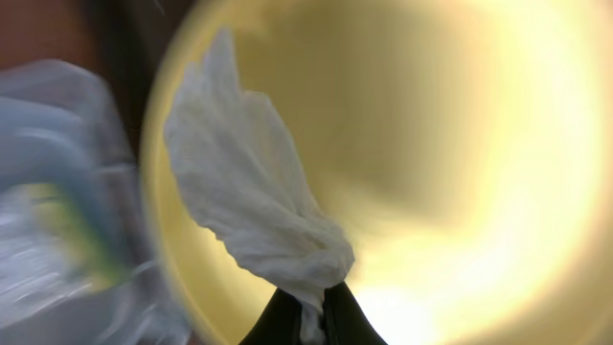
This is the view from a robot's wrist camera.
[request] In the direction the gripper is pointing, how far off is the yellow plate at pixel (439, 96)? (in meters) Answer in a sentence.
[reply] Measured along the approach axis, the fingertips are short of the yellow plate at pixel (439, 96) by 0.054 meters.
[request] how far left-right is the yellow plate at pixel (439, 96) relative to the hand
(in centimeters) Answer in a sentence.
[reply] Lining my fingers up with the yellow plate at pixel (439, 96) takes a sideways move of 5.2 centimeters to the right.
